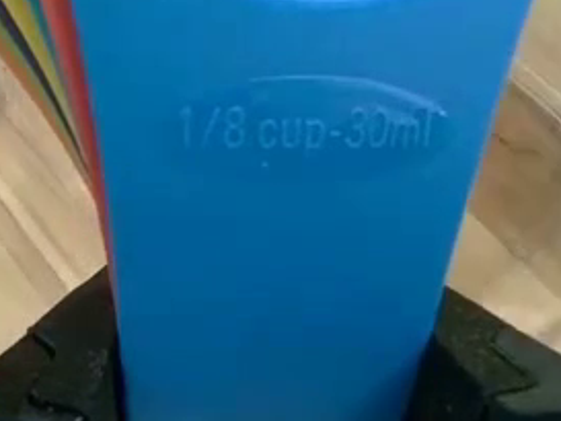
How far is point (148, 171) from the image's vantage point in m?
0.06

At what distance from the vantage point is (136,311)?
7.1 cm

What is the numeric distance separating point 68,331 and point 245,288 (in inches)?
0.79

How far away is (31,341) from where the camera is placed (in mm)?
69

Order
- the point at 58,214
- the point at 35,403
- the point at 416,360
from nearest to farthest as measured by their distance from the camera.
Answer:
the point at 35,403 < the point at 416,360 < the point at 58,214

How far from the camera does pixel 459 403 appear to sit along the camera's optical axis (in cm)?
7.1

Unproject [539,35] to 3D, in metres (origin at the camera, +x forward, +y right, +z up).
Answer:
(0.217, 0.080, 0.055)

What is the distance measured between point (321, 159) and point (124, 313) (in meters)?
0.03

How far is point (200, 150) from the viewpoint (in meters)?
0.06

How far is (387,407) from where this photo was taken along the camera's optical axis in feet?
0.27

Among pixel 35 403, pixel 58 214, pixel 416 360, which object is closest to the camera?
pixel 35 403

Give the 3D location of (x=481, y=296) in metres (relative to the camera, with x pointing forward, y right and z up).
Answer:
(0.222, 0.062, -0.026)

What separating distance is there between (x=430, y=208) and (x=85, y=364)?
0.125 ft

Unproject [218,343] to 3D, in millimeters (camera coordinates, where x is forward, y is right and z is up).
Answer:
(74, -7, -15)

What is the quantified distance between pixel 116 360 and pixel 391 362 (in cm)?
3.1

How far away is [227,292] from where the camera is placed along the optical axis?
0.232 feet

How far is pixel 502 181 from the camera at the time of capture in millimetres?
220

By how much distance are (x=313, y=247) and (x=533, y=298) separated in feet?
0.55

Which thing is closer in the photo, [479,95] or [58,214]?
[479,95]

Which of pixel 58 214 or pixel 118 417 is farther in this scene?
pixel 58 214

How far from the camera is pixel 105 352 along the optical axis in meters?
0.07
